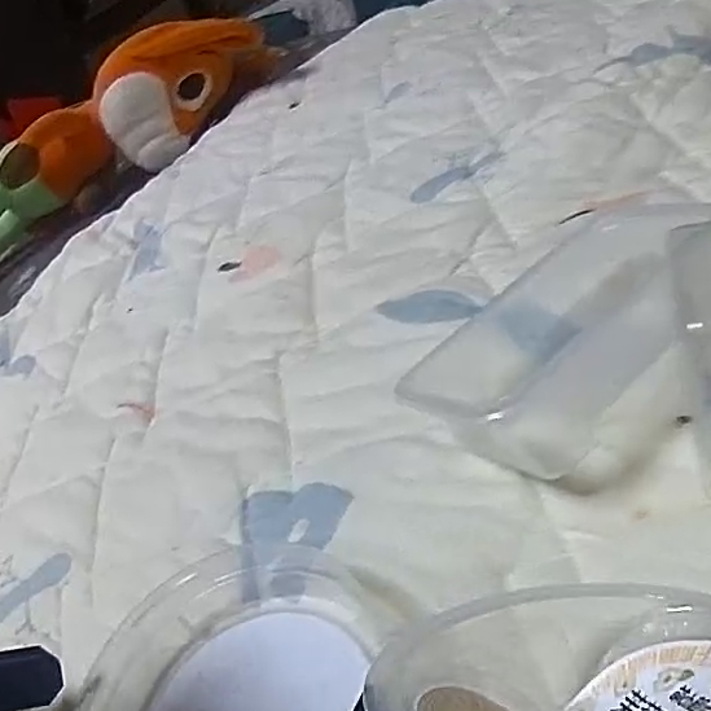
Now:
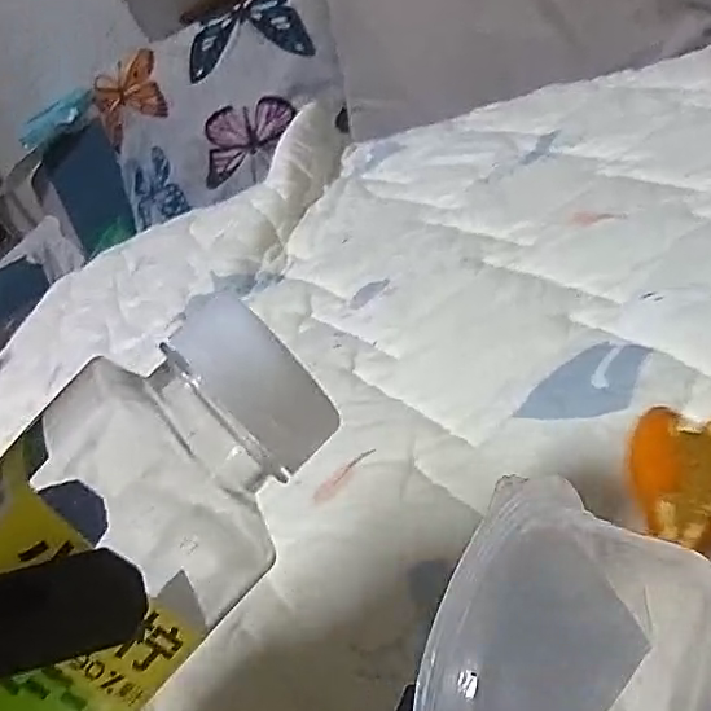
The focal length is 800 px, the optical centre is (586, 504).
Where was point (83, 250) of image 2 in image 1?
[359, 14]
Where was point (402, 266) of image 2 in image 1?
out of view
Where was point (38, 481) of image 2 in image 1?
moved
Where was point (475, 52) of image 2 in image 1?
out of view
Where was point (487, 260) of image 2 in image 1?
out of view
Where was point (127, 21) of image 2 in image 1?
out of view
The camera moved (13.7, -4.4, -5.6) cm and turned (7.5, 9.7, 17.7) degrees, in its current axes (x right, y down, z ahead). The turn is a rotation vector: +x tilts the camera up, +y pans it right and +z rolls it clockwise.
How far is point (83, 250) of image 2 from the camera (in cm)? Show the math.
Same point in image 1: (359, 14)
Lens distortion: too large to triangulate
Depth ≈ 149.4 cm
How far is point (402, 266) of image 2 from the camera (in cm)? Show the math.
Same point in image 1: out of view, so can't triangulate
Depth ≈ 37.3 cm
